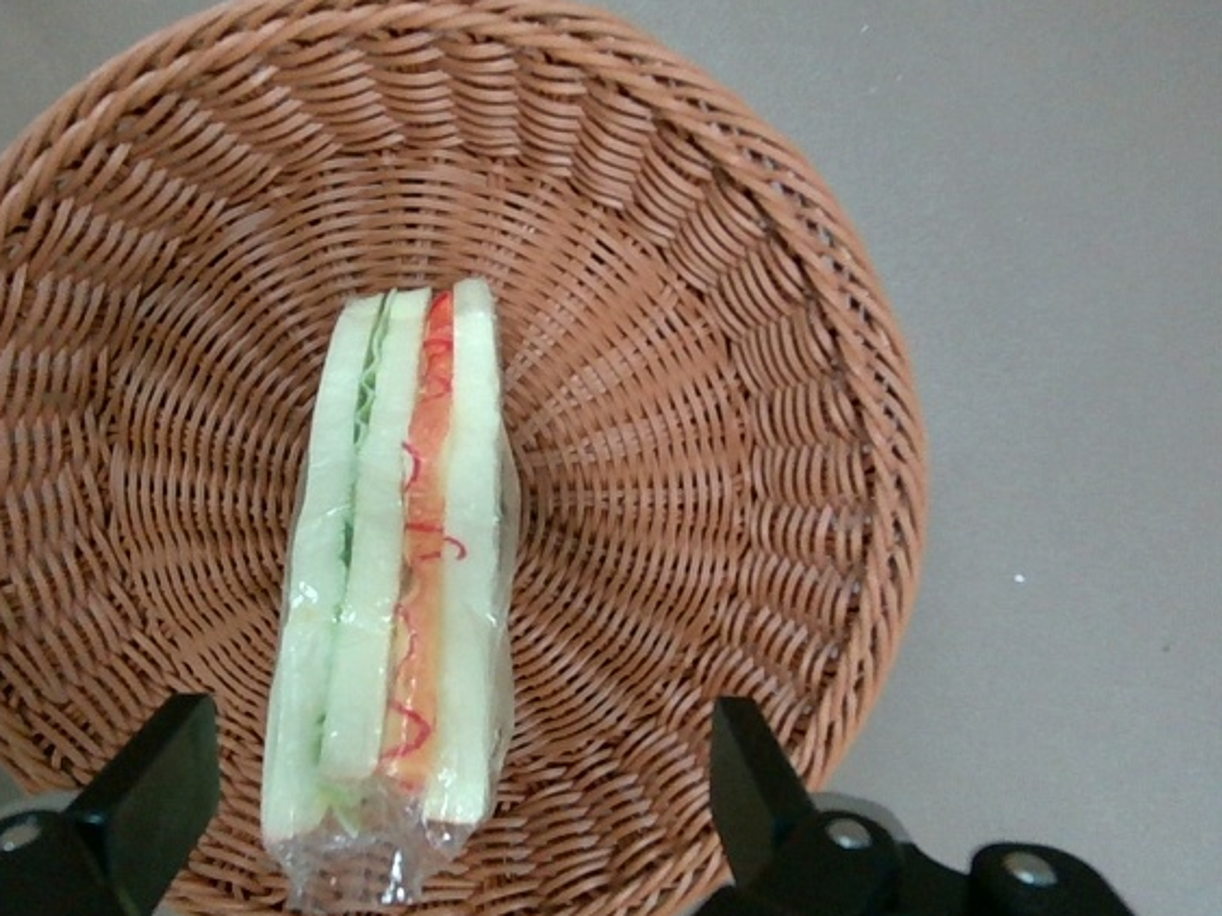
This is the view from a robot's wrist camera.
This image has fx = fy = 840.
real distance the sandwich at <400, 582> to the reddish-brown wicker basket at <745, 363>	13.6 centimeters
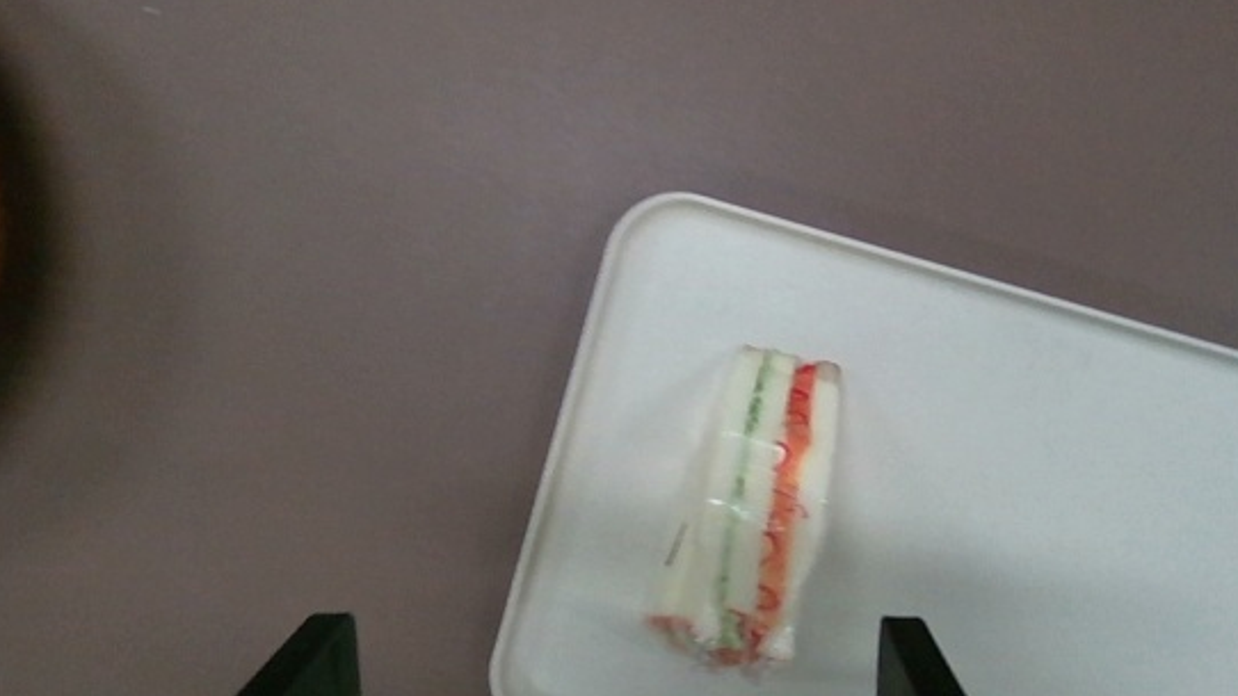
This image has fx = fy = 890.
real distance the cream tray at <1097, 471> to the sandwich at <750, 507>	18.0 centimeters
